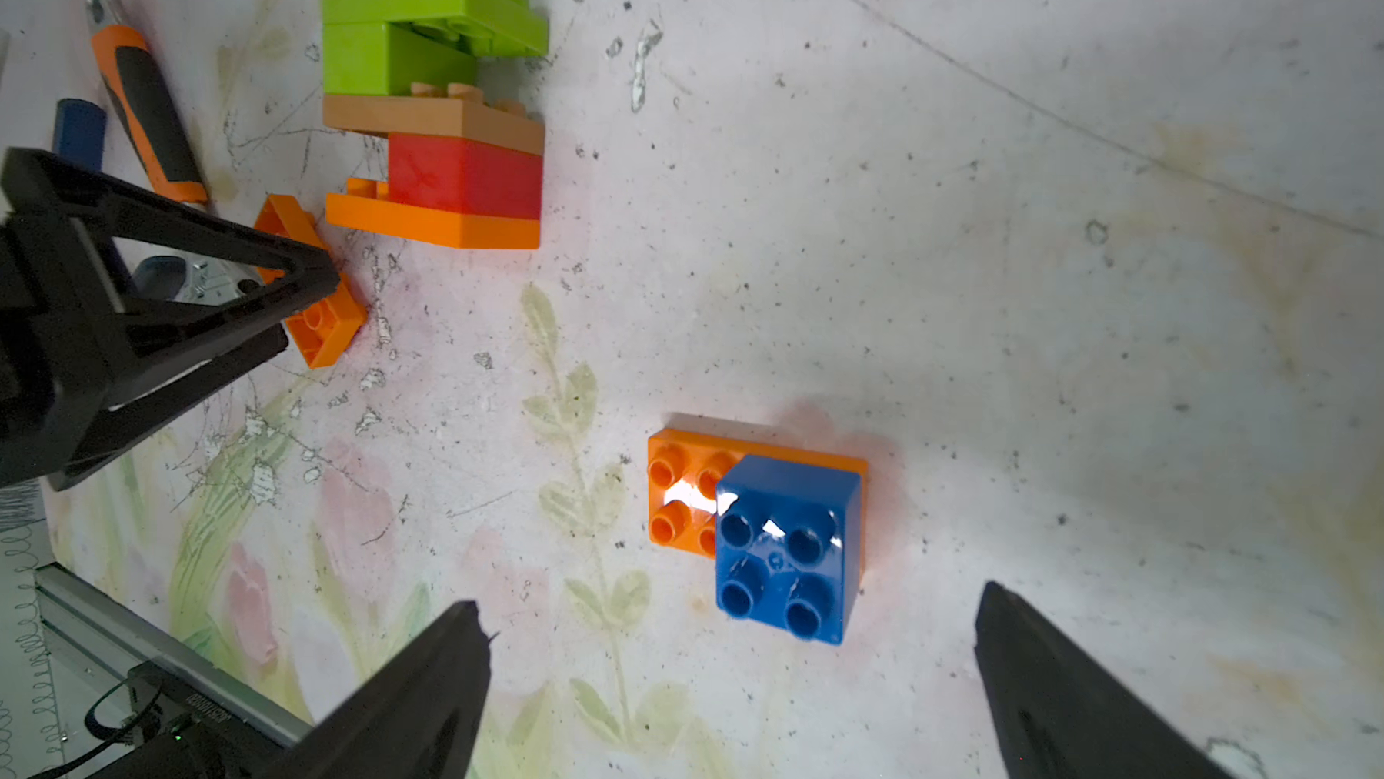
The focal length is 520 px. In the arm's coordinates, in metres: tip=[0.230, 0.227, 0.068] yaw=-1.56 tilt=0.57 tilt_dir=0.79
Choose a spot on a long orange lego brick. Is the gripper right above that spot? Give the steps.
Long orange lego brick: pixel (692, 461)
Where the gripper would land: (780, 556)
Gap right in the picture ~ -0.033 m
Gap up in the picture ~ 0.011 m
Picture right, in the arm's axes = (cos(yaw), sin(yaw)) = (cos(-1.56), sin(-1.56)) = (0.011, -1.000)
Picture up, in the arm's axes = (-sin(yaw), cos(yaw)) = (1.000, 0.011)
Move = gap right * picture right + gap up * picture up = -0.033 * (0.011, -1.000) + 0.011 * (1.000, 0.011) = (0.011, 0.033) m
New position = tip + move = (0.230, 0.227) + (0.011, 0.033) = (0.241, 0.260) m
Length of the move = sqrt(0.011**2 + 0.033**2) = 0.035 m
Lined up (within 0.02 m)? 0.035 >= 0.02, so no
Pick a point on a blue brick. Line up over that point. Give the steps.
Blue brick: pixel (789, 535)
Where the gripper would land: (780, 556)
Gap right in the picture ~ 0.004 m
Gap up in the picture ~ 0.007 m
Picture right, in the arm's axes = (cos(yaw), sin(yaw)) = (cos(-1.56), sin(-1.56)) = (0.011, -1.000)
Picture up, in the arm's axes = (-sin(yaw), cos(yaw)) = (1.000, 0.011)
Move = gap right * picture right + gap up * picture up = 0.004 * (0.011, -1.000) + 0.007 * (1.000, 0.011) = (0.007, -0.004) m
New position = tip + move = (0.230, 0.227) + (0.007, -0.004) = (0.237, 0.223) m
Length of the move = sqrt(0.007**2 + (-0.004)**2) = 0.008 m
Lined up before the move (within 0.02 m)? 0.008 < 0.02, so yes
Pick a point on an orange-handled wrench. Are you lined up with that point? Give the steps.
Orange-handled wrench: pixel (143, 105)
Where the gripper would land: (780, 556)
Gap right in the picture ~ -0.334 m
Gap up in the picture ~ 0.140 m
Picture right, in the arm's axes = (cos(yaw), sin(yaw)) = (cos(-1.56), sin(-1.56)) = (0.011, -1.000)
Picture up, in the arm's axes = (-sin(yaw), cos(yaw)) = (1.000, 0.011)
Move = gap right * picture right + gap up * picture up = -0.334 * (0.011, -1.000) + 0.140 * (1.000, 0.011) = (0.136, 0.336) m
New position = tip + move = (0.230, 0.227) + (0.136, 0.336) = (0.366, 0.563) m
Length of the move = sqrt(0.136**2 + 0.336**2) = 0.362 m
Lined up (within 0.02 m)? 0.362 >= 0.02, so no
